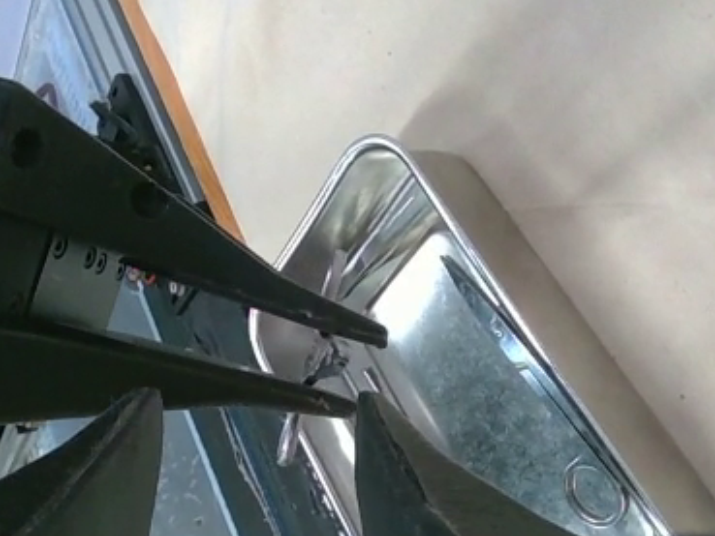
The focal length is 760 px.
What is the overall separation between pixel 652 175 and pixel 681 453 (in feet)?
0.337

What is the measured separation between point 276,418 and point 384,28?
0.253 m

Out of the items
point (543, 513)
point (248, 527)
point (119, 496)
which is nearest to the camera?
point (119, 496)

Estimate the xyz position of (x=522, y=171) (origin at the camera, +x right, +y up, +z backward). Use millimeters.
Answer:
(68, 40, -327)

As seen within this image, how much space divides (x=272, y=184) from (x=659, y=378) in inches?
10.21

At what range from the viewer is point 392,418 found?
125mm

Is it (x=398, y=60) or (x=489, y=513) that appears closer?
(x=489, y=513)

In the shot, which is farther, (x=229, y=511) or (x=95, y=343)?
(x=229, y=511)

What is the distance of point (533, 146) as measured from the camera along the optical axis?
12.66 inches

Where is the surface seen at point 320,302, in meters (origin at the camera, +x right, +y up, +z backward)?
(-0.010, -0.009, -0.192)

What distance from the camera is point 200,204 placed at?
0.546 m

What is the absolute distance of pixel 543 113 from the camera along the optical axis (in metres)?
0.316

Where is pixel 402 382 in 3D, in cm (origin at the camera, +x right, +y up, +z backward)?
(2.3, -6.0, -39.3)

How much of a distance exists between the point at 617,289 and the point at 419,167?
0.297 ft

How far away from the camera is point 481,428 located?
355 mm

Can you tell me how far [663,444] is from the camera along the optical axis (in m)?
0.282

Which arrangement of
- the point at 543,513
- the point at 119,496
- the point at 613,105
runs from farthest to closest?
the point at 543,513 > the point at 613,105 > the point at 119,496

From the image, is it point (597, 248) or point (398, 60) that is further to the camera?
point (398, 60)

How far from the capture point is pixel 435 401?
0.377 meters

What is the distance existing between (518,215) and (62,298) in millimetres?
210

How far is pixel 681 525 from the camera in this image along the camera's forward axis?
0.832ft

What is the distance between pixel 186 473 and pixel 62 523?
1.786 ft

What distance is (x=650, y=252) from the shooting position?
0.944 ft
